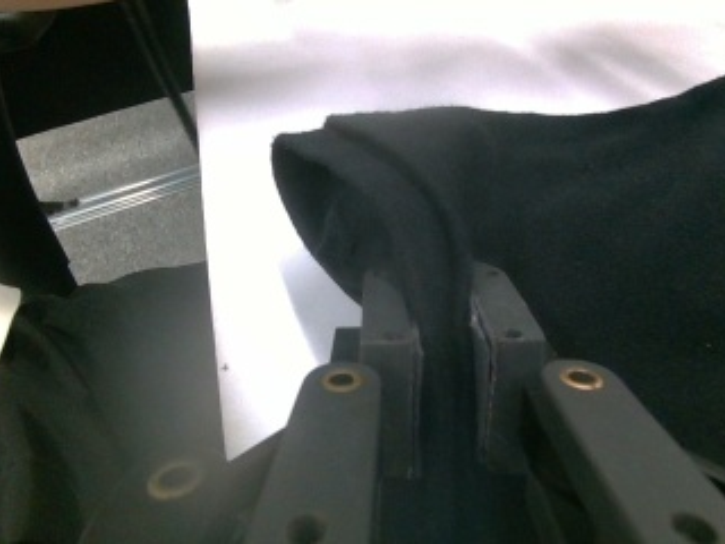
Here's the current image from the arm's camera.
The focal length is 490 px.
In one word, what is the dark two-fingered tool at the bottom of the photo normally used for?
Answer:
Gripping
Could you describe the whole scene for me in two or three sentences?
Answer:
Two dark gripper fingers reach in from the bottom and hold a folded piece of black fabric between them. The fabric spreads off to the right over a bright white surface. To the left, past the edge of that surface, there is a speckled grey floor with a shiny metallic strip, along with more dark material.
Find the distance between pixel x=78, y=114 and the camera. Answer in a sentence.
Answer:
I'd say 1.34 meters.
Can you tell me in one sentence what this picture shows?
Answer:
A dark gripper is pinching a fold of black fabric over a white surface.
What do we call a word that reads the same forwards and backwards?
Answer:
A word that reads the same in both directions is called a palindrome.
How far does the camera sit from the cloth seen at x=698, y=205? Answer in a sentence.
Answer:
I'd estimate 0.17 meters.
